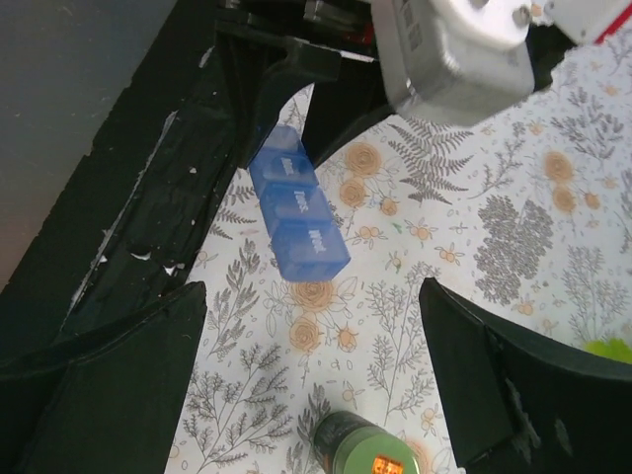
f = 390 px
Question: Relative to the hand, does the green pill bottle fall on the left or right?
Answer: Right.

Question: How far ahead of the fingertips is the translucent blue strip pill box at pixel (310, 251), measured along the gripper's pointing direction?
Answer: 4.6 centimeters.

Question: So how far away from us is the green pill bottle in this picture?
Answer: 23.4 centimeters.

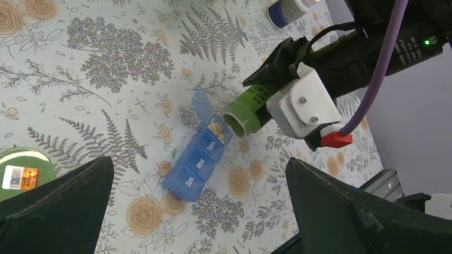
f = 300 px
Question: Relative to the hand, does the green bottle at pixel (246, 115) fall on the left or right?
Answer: Right.

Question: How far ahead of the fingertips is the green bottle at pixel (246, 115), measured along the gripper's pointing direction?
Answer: 15.4 centimeters.

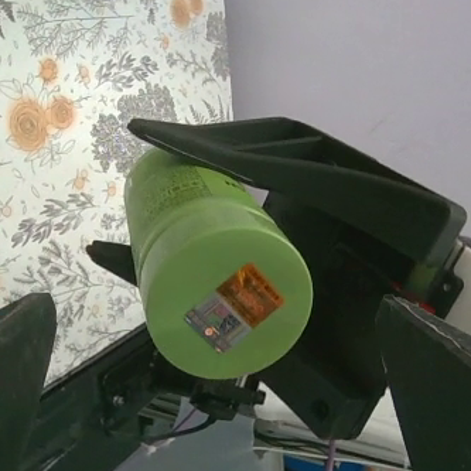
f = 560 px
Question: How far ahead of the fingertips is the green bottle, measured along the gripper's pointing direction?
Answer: 0.9 centimeters.

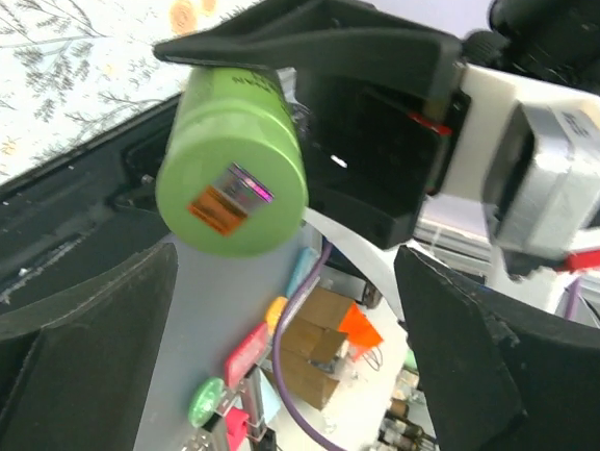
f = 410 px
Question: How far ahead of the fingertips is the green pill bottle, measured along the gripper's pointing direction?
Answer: 0.7 centimeters.

